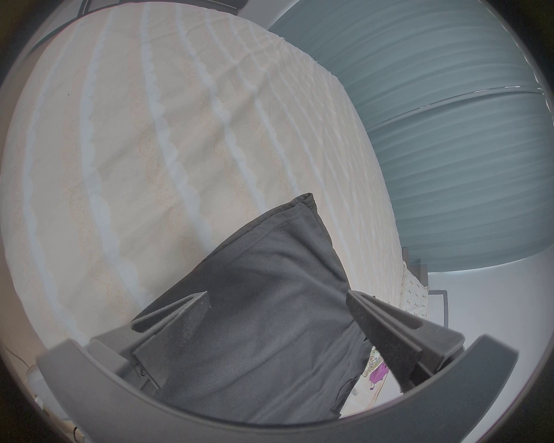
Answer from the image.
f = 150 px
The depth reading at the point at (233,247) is 15 centimeters.
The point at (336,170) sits 34 centimeters from the camera.
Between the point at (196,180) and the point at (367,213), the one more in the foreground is the point at (196,180).
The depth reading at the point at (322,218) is 27 centimeters.
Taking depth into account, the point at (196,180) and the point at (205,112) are 9 centimeters apart.
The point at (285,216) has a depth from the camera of 20 centimeters.
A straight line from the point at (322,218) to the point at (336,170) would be 15 centimeters long.
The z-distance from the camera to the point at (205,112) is 14 centimeters.
